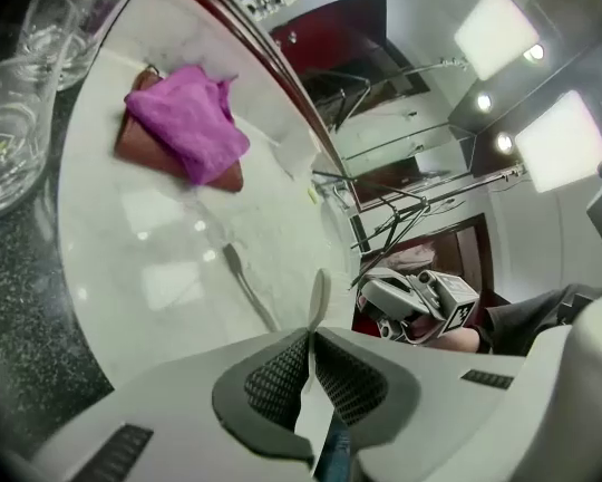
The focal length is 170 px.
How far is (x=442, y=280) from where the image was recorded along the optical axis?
0.212m

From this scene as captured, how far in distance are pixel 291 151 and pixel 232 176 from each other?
0.235 meters

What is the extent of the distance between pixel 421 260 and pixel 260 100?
2710 mm

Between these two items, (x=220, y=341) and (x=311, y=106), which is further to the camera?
(x=311, y=106)

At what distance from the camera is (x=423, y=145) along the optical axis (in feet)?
3.694

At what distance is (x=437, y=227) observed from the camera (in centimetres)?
124.1

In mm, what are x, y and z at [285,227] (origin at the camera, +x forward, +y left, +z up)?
(328, 30, 27)

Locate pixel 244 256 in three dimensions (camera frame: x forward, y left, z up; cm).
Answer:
(20.2, 6.9, -1.8)

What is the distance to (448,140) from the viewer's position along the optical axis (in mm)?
1026

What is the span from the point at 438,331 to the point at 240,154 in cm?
37.8

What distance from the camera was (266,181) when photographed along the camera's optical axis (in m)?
0.317

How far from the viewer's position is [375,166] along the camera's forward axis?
1.301m

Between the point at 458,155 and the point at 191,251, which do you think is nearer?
the point at 191,251

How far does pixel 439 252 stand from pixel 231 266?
2783mm

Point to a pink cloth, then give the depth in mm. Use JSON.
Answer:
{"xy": [185, 125], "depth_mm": 127}

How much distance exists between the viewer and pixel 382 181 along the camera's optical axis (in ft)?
4.443

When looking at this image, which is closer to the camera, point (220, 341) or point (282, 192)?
point (220, 341)

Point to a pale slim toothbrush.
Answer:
[319, 293]

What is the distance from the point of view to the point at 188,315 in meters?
0.118
